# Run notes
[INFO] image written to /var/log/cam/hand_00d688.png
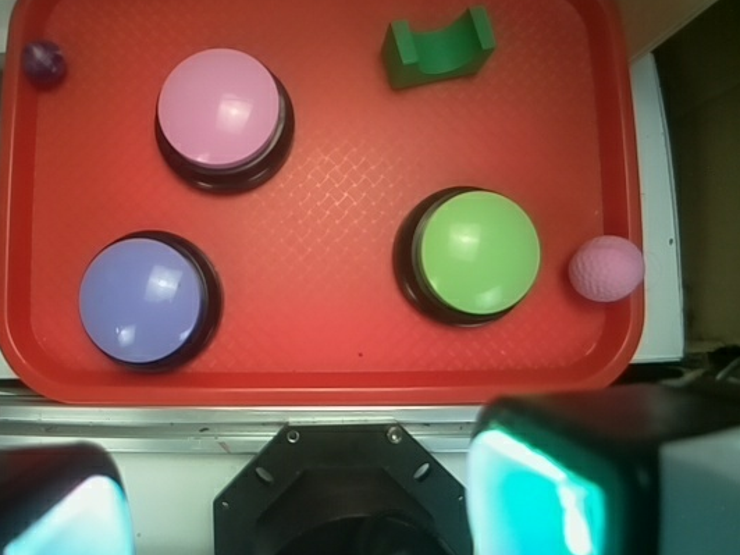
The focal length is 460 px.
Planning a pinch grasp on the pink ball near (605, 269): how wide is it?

Approximately 4.2 cm

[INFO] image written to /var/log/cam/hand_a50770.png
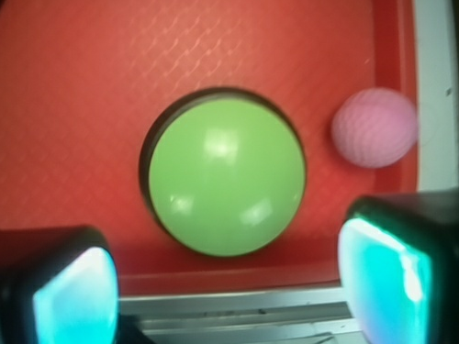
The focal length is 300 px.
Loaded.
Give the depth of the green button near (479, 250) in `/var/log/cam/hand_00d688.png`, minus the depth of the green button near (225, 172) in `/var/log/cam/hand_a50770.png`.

12.9 cm

